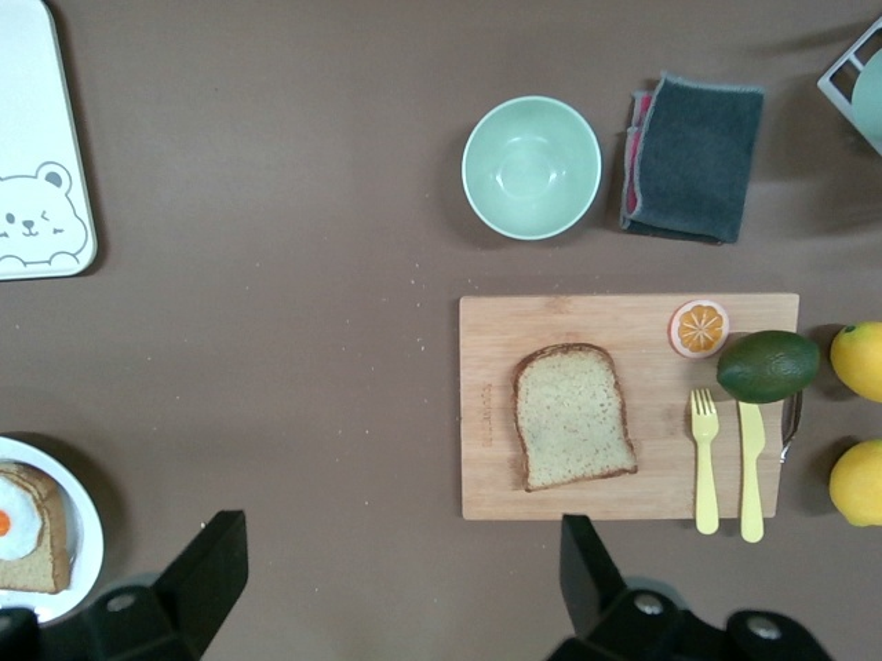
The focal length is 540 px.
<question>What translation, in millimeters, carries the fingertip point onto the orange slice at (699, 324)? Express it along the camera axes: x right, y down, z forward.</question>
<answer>(258, -68, 350)</answer>
